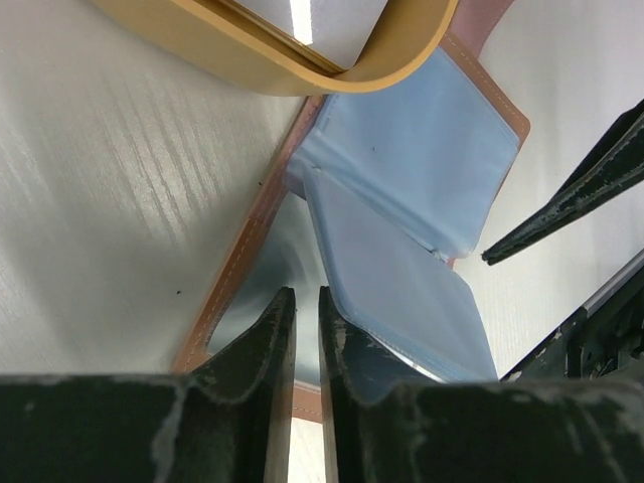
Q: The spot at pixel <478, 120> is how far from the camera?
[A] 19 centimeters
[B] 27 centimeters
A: [A] 19 centimeters
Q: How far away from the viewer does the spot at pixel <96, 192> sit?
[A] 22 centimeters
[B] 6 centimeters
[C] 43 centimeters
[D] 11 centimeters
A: [D] 11 centimeters
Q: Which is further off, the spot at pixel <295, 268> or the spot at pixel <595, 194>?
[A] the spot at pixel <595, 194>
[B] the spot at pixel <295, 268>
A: [B] the spot at pixel <295, 268>
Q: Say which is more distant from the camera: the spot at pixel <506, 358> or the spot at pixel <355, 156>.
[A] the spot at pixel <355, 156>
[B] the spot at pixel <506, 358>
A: [B] the spot at pixel <506, 358>
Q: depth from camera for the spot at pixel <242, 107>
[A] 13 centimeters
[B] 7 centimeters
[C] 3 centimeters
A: [A] 13 centimeters
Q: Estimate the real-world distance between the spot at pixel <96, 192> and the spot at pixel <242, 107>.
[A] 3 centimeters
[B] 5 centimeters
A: [B] 5 centimeters
